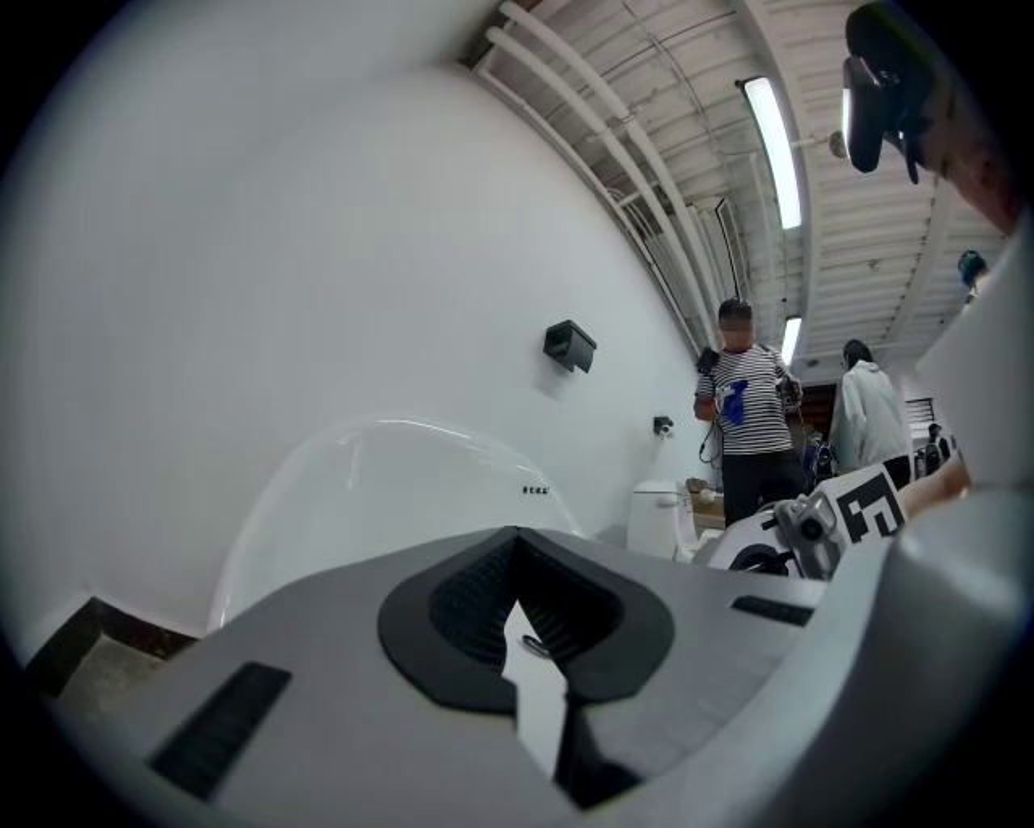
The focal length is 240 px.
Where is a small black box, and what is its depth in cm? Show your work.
Pixel: (571, 342)
Edges: (546, 329), (592, 362)
Size in the image = √((592 - 546)² + (362 - 329)²) = 57 px
Real size ≈ 19.8 cm
Distance = focal length · real size / size in the image = 240 · 19.8 / 57 = 83.4 cm
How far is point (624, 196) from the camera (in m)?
1.58
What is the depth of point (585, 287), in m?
1.07
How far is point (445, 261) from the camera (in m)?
0.61
